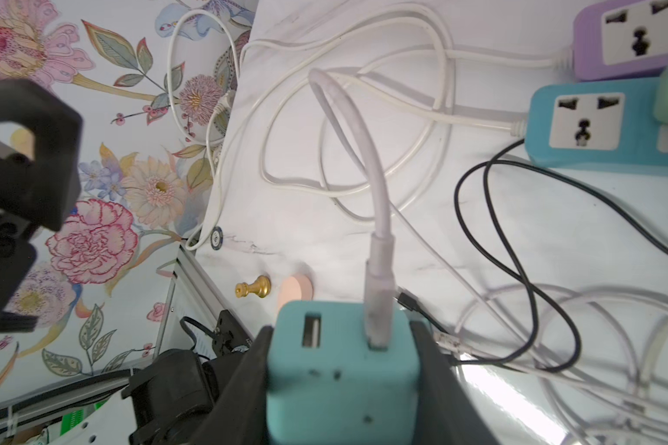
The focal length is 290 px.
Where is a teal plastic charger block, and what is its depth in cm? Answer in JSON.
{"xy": [341, 388], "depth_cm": 7.2}
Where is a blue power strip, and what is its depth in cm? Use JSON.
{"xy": [596, 128], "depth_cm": 18.2}
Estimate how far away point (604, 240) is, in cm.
19.8
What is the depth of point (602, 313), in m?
0.195
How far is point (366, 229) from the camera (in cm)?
32.4
